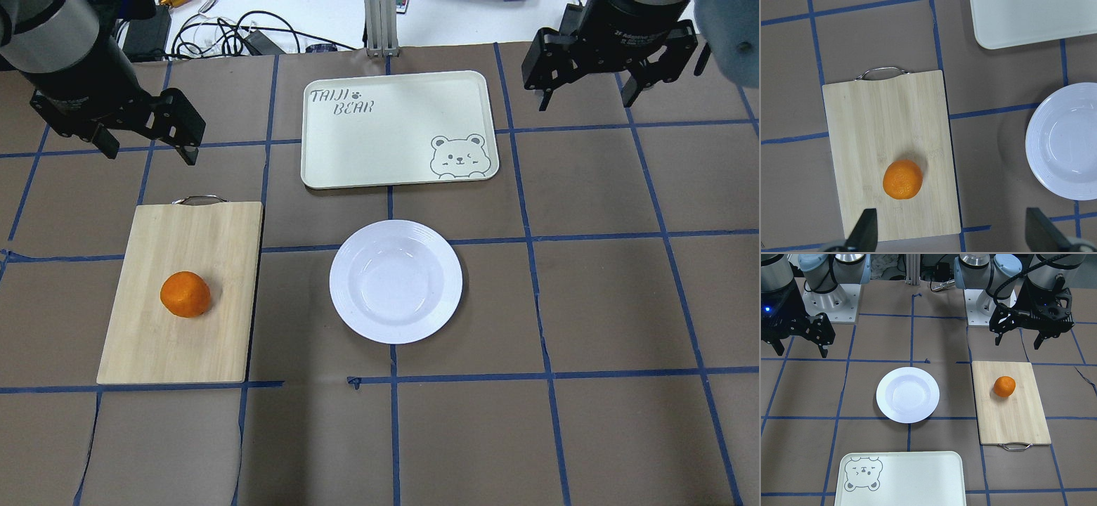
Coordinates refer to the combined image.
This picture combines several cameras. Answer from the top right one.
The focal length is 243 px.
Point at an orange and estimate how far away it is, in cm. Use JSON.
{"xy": [903, 180], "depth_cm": 41.9}
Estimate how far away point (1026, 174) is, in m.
0.497
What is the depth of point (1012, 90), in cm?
48.4
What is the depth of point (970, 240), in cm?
50.9
